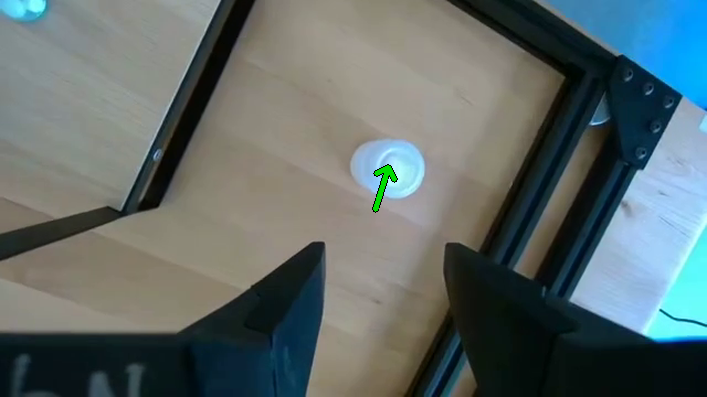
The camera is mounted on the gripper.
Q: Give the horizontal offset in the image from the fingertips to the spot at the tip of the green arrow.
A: 0.8cm right
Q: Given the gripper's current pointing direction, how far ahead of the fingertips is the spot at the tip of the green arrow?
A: 9.2cm
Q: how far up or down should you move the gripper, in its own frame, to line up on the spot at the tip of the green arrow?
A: 0.2cm up
